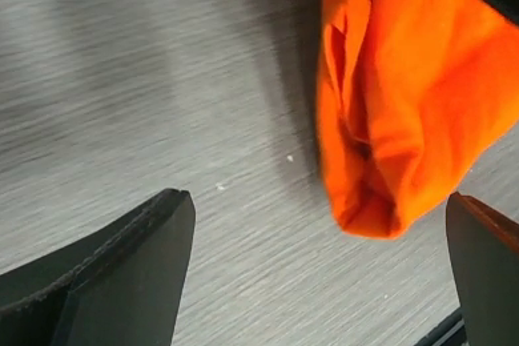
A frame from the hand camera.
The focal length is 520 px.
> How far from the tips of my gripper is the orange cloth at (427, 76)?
0.093 metres
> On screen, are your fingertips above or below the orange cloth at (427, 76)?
below
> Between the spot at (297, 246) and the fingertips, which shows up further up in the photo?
the fingertips
